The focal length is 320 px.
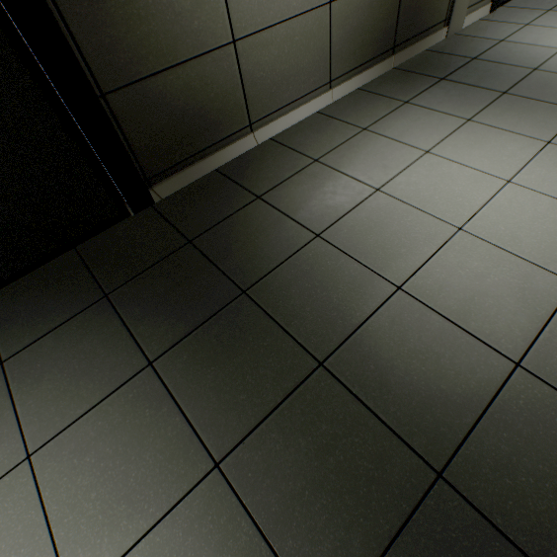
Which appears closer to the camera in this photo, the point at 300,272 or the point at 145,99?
the point at 300,272

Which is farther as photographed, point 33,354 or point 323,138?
point 323,138

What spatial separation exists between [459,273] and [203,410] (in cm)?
123

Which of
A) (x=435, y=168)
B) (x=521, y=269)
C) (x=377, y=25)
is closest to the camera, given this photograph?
(x=521, y=269)

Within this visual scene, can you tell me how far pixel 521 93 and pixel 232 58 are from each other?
212cm

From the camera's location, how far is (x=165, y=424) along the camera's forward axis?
118 cm

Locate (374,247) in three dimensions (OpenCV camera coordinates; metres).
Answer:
(0.48, -0.16, 1.57)

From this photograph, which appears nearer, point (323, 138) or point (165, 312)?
point (165, 312)

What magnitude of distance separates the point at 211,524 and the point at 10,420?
920 millimetres

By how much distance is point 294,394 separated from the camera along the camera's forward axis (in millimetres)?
1181

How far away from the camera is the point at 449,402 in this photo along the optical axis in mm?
1094

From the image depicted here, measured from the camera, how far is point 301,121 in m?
2.45

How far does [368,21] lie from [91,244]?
258cm

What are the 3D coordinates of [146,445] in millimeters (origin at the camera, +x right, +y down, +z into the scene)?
(-468, 595, 1140)

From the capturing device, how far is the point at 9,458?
118 cm

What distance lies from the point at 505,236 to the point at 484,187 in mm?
385

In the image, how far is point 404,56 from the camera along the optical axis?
2865mm

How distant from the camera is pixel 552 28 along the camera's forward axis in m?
2.96

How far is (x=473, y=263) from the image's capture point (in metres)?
1.43

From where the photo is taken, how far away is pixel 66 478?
43.7 inches

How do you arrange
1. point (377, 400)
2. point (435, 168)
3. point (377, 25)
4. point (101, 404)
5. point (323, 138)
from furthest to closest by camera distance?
point (377, 25)
point (323, 138)
point (435, 168)
point (101, 404)
point (377, 400)

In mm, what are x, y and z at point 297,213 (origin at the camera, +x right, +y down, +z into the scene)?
(111, -369, 1794)

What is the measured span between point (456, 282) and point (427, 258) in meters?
0.17
